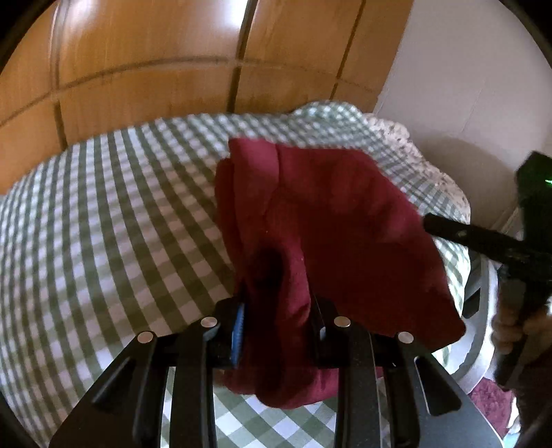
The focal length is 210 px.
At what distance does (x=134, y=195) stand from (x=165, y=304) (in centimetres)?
14.0

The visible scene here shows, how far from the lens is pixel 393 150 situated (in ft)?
1.806

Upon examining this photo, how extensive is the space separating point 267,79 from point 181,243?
0.481m

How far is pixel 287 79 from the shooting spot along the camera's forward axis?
48.1 cm

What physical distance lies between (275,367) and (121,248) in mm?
170

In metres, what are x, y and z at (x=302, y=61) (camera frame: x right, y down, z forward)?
(0.073, -0.463, 0.454)

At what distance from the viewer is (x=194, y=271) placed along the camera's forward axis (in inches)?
6.69

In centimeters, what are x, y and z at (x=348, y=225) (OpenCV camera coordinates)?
(6.4, 0.0, 17.8)

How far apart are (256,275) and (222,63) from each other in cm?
45.9

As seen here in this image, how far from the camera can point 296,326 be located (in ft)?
0.279

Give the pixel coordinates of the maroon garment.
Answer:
[331, 220]

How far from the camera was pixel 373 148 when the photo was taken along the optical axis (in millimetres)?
512

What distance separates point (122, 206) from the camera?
0.188m

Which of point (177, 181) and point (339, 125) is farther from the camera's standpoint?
point (339, 125)

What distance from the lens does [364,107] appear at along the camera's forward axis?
81.2cm

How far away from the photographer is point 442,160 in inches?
28.37

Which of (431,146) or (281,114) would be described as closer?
(281,114)

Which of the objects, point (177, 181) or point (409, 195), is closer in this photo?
point (177, 181)
